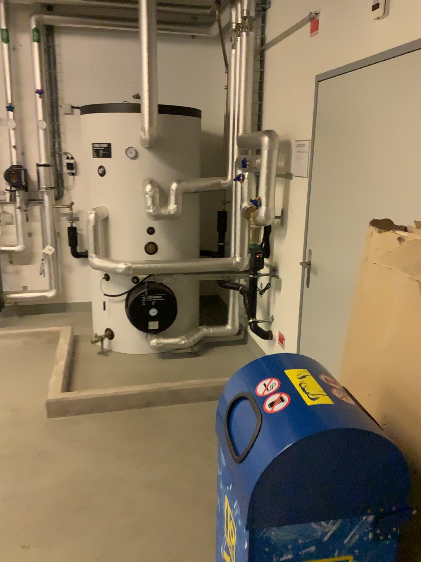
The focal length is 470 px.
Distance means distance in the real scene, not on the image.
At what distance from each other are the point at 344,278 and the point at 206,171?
289 centimetres

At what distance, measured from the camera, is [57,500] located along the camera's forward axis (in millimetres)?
2232

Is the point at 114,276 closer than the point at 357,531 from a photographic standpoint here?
No

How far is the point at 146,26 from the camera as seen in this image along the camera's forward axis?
122 inches

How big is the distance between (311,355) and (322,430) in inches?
72.0

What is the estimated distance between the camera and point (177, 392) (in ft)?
10.3

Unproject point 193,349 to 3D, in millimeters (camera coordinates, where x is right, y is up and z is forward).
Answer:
(-141, -627, 3953)

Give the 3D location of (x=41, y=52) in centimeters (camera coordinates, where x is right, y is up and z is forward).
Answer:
(-146, 193, 407)

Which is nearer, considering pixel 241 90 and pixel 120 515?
pixel 120 515

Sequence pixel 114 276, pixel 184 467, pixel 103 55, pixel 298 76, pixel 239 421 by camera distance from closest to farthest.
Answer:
pixel 239 421, pixel 184 467, pixel 298 76, pixel 114 276, pixel 103 55

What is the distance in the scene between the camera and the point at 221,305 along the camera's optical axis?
15.7ft

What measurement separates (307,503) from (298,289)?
78.5 inches

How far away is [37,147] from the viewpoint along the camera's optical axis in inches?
167

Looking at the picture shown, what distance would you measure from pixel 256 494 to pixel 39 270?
3.95 m

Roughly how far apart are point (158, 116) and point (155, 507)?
8.73 ft

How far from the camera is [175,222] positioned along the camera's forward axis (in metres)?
3.74

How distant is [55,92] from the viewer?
418 cm

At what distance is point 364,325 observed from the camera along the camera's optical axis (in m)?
1.45

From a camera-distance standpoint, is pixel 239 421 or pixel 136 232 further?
pixel 136 232

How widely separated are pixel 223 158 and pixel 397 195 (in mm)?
3110

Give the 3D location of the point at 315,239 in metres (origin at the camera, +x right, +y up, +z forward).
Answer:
(0.61, 0.20, 2.66)

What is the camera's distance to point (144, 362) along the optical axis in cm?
373

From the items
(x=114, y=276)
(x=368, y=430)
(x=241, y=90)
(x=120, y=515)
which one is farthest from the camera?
(x=114, y=276)
